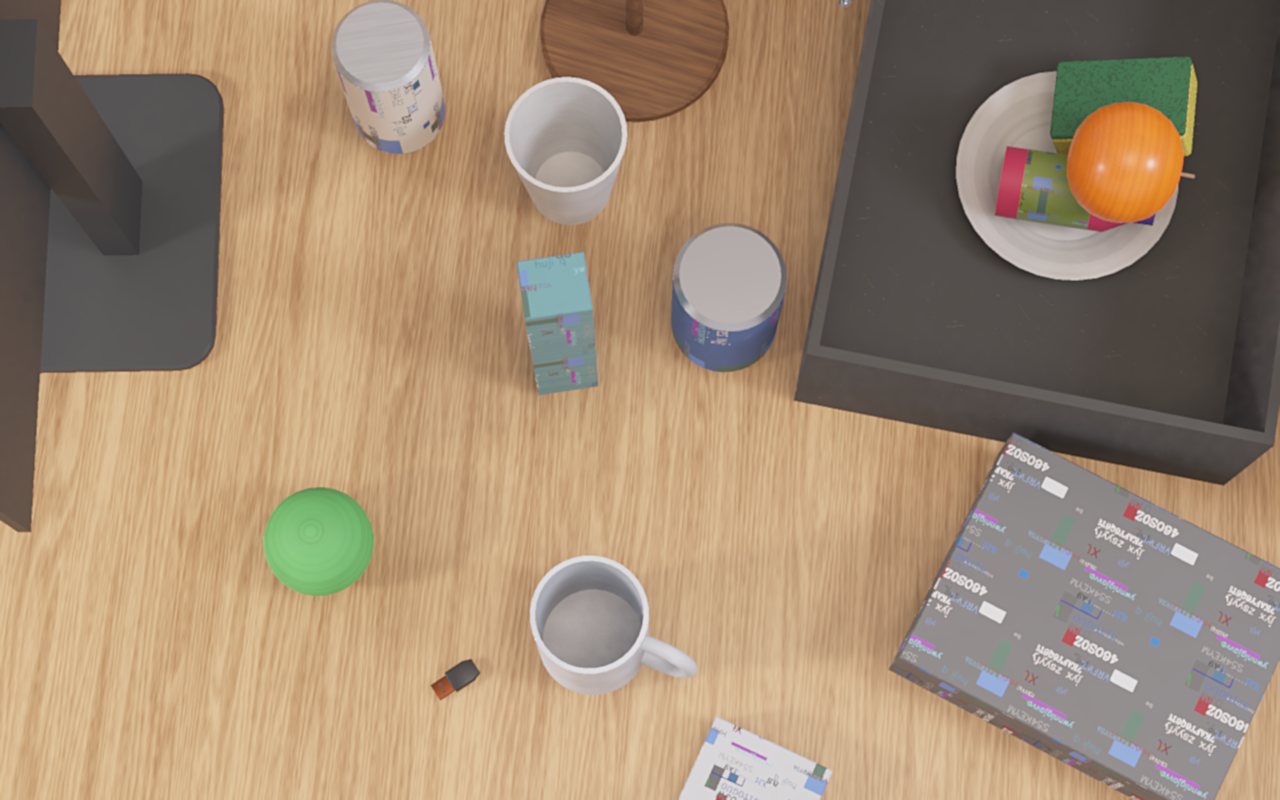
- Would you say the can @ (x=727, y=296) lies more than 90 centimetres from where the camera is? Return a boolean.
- True
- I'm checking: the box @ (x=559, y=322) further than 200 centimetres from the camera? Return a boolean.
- False
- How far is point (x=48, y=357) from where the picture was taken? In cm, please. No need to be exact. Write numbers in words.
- One hundred forty-seven centimetres
